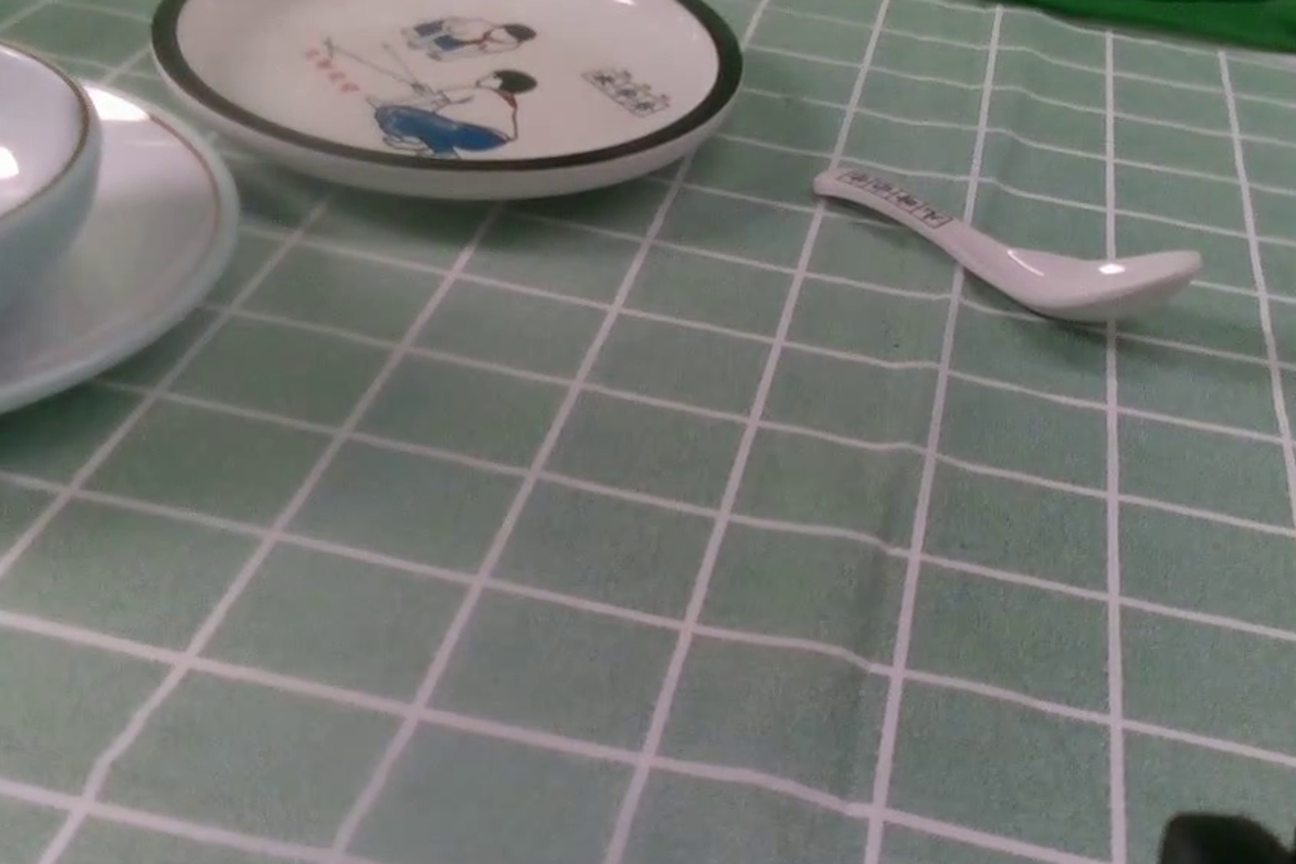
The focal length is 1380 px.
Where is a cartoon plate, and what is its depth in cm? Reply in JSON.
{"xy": [451, 87], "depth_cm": 47.2}
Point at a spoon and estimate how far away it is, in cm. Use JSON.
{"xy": [1075, 289], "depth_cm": 41.0}
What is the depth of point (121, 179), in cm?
39.4
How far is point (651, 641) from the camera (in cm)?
30.5
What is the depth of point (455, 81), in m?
0.48
